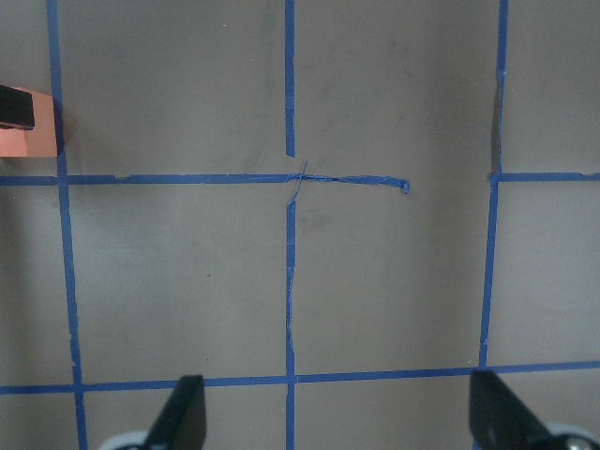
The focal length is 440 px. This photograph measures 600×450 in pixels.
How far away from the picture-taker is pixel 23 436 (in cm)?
49.6

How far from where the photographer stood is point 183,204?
479mm

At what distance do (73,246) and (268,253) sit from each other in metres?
0.21

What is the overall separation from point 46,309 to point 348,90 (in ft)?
1.35

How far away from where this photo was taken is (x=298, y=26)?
46.5 centimetres

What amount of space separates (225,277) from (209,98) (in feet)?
0.65

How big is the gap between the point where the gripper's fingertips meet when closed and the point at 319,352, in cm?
36.6

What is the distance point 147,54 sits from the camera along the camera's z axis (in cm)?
45.6

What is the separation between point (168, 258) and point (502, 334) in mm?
410

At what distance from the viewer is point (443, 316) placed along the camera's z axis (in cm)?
52.3

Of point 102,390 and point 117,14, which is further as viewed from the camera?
point 102,390

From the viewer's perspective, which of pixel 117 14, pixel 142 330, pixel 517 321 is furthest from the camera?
pixel 517 321

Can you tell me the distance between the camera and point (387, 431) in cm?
53.5

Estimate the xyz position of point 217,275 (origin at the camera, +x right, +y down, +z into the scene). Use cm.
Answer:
(-9.5, 5.5, 49.3)

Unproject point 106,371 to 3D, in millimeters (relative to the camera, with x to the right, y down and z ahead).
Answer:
(-222, 165, 495)

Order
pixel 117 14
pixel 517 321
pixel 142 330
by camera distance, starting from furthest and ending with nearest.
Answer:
pixel 517 321, pixel 142 330, pixel 117 14

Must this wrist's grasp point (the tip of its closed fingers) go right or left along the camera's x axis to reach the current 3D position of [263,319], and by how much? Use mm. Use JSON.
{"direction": "left", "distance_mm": 55}

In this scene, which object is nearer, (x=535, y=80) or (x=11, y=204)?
(x=11, y=204)

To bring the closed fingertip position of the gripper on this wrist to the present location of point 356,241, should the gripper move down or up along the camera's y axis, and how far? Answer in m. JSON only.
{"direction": "up", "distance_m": 0.041}

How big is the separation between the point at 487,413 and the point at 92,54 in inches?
19.00

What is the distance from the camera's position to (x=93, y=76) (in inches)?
17.90

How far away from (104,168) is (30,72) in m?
0.12

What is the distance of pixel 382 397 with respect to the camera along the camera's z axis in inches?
20.83

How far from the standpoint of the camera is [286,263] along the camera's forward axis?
1.634ft

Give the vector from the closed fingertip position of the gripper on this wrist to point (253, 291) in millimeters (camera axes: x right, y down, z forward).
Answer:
(-67, 16, 338)

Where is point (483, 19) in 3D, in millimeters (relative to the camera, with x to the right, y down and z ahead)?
(202, -230, 480)
